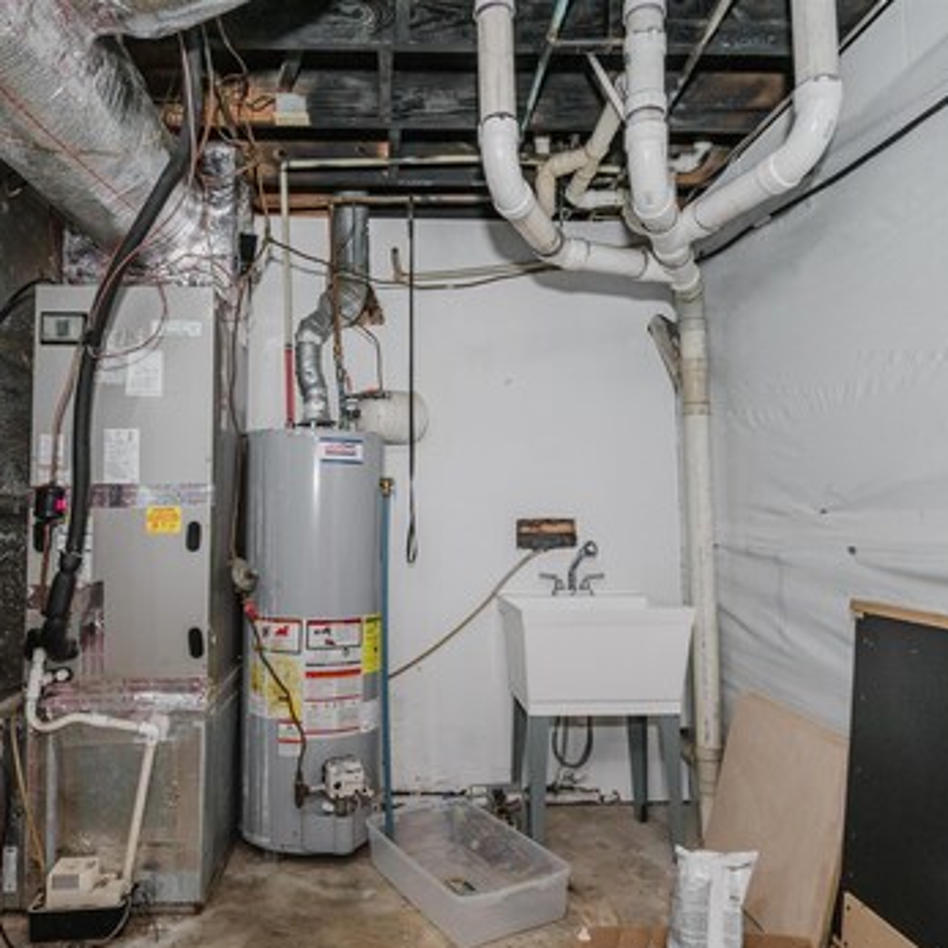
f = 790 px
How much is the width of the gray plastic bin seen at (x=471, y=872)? 0.41 meters
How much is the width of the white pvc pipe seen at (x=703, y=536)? 0.10 meters
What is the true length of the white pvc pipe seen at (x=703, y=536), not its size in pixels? 1.99 meters
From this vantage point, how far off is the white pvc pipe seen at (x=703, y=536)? 2.98 meters
